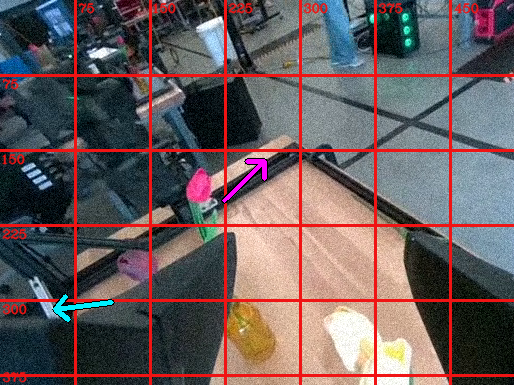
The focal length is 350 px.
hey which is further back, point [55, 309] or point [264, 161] point [264, 161]
